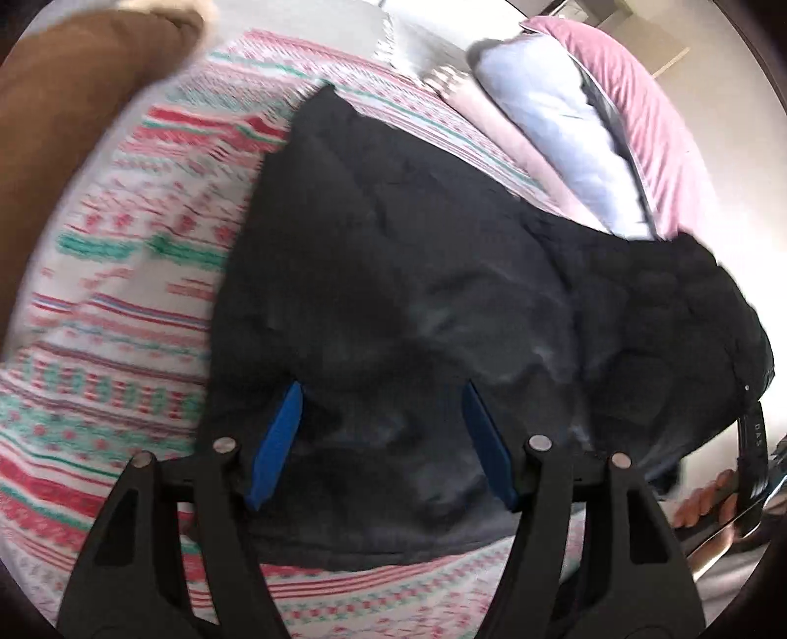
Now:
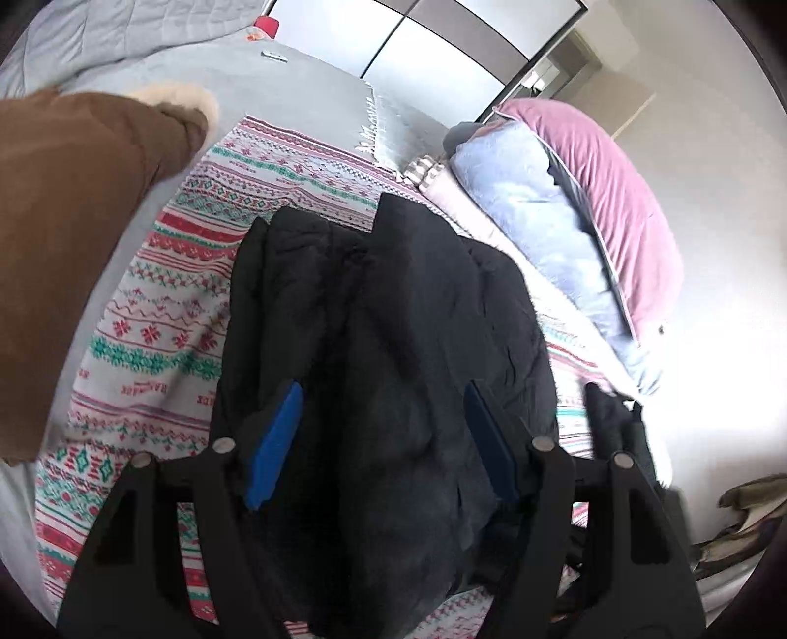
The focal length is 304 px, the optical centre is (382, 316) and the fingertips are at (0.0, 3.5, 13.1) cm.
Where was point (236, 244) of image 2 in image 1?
[232, 128]
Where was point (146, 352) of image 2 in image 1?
[116, 240]
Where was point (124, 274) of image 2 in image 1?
[102, 167]
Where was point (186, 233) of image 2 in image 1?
[175, 123]
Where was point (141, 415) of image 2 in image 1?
[98, 306]
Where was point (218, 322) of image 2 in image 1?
[203, 203]
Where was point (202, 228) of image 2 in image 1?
[194, 117]
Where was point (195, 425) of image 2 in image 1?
[160, 319]
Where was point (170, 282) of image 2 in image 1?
[153, 169]
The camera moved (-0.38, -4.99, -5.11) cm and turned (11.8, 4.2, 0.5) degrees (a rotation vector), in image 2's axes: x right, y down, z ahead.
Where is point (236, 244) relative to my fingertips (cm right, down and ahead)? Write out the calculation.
In image 1: (232, 128)
Lens distortion: too large to triangulate
Estimated depth ≈ 28.6 cm
Right of the camera ≈ -15.2 cm
Down from the camera ≈ -7.5 cm
Offset = (right, down, depth) − fingertips = (-15.2, -7.5, 28.6) − (0.0, 3.5, 13.1) = (-15.2, -11.0, 15.5) cm
Between the fingers? no
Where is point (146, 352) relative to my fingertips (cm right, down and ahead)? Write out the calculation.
In image 1: (116, 240)
Lens distortion: too large to triangulate
Estimated depth ≈ 18.4 cm
Right of the camera ≈ -18.5 cm
Down from the camera ≈ 2.8 cm
Offset = (right, down, depth) − fingertips = (-18.5, 2.8, 18.4) − (0.0, 3.5, 13.1) = (-18.5, -0.7, 5.3) cm
Between the fingers? no
